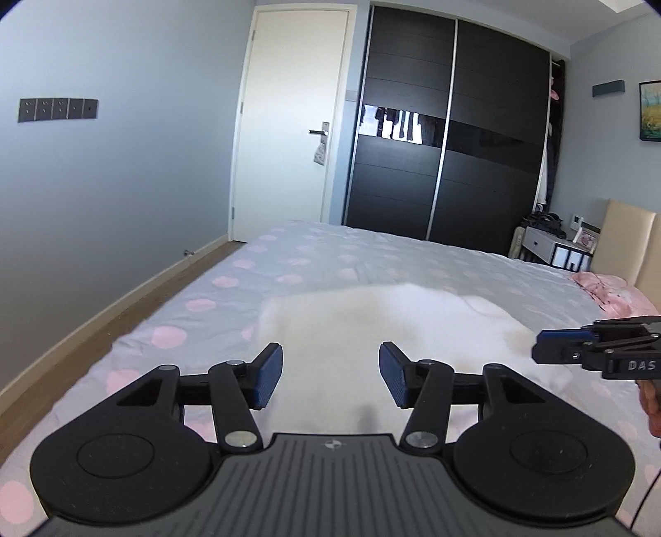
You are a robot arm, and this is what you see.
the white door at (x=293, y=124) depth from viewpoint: 2.26 meters
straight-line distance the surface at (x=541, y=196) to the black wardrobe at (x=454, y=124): 1.00 meters
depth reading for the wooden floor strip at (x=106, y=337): 1.19 meters
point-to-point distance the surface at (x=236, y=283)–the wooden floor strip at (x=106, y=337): 0.97 meters
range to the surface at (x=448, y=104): 2.05 meters
